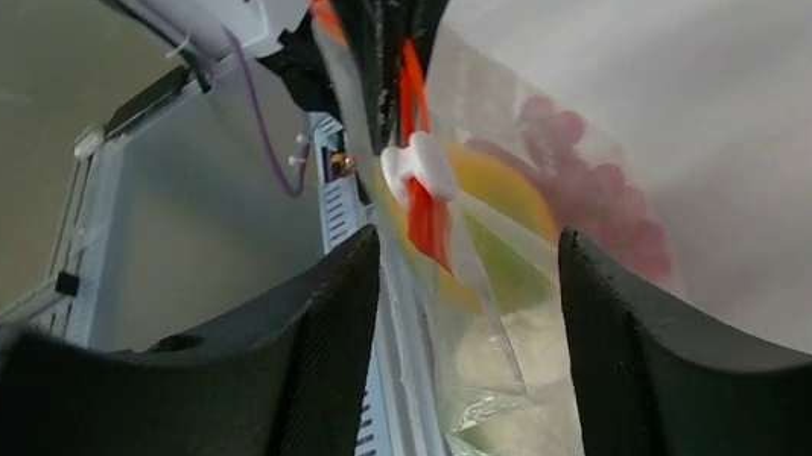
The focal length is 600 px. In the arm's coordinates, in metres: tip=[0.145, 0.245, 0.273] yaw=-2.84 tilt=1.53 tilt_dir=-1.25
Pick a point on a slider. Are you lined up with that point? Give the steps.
Slider: at (418, 164)
Going straight down, the gripper lands at: (678, 443)
Error right in the picture ≈ -0.013 m
Error up in the picture ≈ 0.025 m
Picture right, in the arm's axes = (cos(yaw), sin(yaw)) = (cos(-2.84), sin(-2.84)) = (-0.955, -0.297)
Picture up, in the arm's axes = (-sin(yaw), cos(yaw)) = (0.297, -0.955)
Move = error right × picture right + error up × picture up = -0.013 × (-0.955, -0.297) + 0.025 × (0.297, -0.955) = (0.020, -0.020) m
Goal = tip + move = (0.145, 0.245) + (0.020, -0.020) = (0.165, 0.225) m
Length of the move = √(0.020² + (-0.020)²) = 0.028 m
Lined up (within 0.02 m)? 0.028 ≥ 0.02, so no
